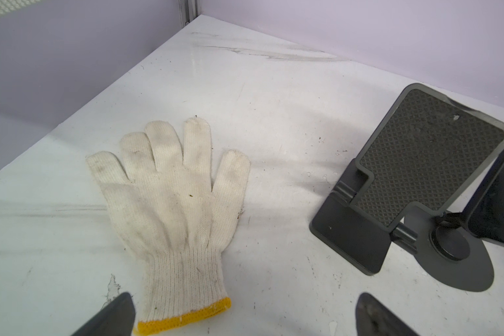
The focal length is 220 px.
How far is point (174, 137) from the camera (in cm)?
26.1
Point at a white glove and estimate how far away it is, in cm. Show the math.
Pixel: (173, 205)
Edges: (119, 237), (243, 201)
Apparent size = √((243 - 119)² + (237 - 201)²) = 129 px
Actual size ≈ 11.3 cm
Depth = focal length · actual size / apparent size = 220 · 11.3 / 129 = 19.3 cm
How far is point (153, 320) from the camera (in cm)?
15.8
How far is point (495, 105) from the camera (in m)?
0.370
